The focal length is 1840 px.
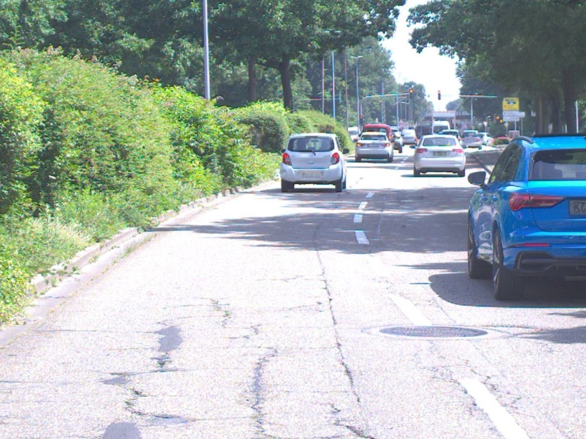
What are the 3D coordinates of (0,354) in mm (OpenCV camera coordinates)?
(-2021, 926, 12712)

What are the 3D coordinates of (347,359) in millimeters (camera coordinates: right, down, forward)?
(376, 952, 12660)

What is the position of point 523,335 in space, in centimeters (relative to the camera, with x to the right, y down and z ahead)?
(180, 90, 1447)

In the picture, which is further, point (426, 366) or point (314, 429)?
point (426, 366)

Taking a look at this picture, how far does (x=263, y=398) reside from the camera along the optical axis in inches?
421

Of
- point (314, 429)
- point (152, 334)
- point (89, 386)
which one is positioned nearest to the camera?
point (314, 429)

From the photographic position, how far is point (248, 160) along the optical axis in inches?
1751

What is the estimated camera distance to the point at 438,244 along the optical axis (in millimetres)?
25326

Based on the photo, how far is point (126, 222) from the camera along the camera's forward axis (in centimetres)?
2620

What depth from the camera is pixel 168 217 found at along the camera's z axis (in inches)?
1171

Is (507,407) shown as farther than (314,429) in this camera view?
Yes

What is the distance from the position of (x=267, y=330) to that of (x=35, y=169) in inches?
279

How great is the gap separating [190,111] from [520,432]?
3012 cm

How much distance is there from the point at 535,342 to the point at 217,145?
100 feet

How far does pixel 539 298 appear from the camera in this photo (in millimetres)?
16641

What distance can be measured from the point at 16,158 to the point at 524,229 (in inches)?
249

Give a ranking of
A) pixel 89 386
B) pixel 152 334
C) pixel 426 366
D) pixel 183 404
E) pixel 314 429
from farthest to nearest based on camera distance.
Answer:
pixel 152 334 → pixel 426 366 → pixel 89 386 → pixel 183 404 → pixel 314 429

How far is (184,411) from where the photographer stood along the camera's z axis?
33.6 ft

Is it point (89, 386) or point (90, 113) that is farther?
point (90, 113)

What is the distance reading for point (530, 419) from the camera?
1007 cm

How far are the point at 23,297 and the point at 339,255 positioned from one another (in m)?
8.39

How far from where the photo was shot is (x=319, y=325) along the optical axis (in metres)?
14.8

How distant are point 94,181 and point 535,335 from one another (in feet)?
48.3
